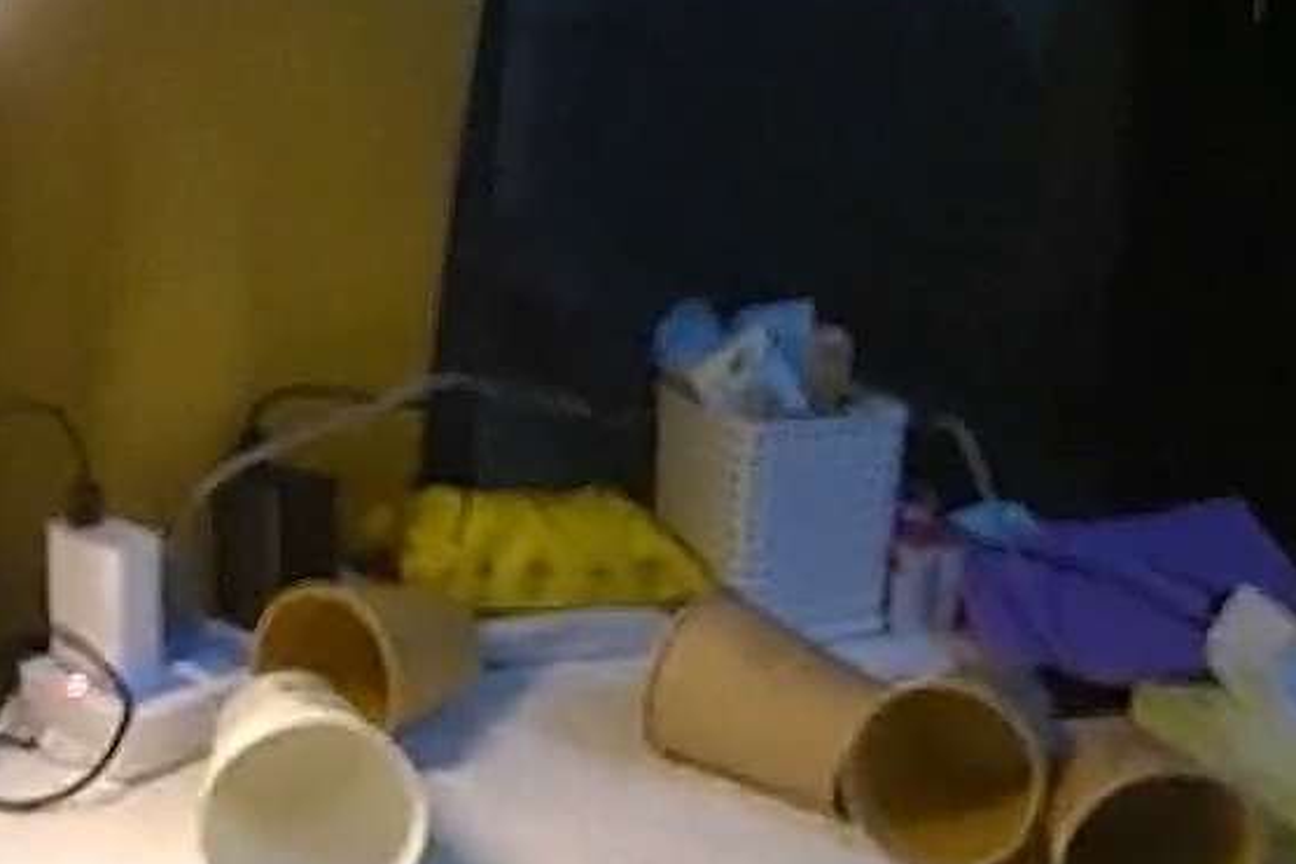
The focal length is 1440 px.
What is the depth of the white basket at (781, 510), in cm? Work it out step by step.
True span ≈ 11.8 cm
Edge pixels: (656, 505), (894, 518)
Span in pixels = √((894 - 656)² + (518 - 505)²) = 238 px
Distance from the camera = focal length × true span / span in pixels = 1440 × 11.8 / 238 = 71.4 cm
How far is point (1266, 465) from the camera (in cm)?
115.4
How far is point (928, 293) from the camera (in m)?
1.081
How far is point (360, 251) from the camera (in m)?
0.599
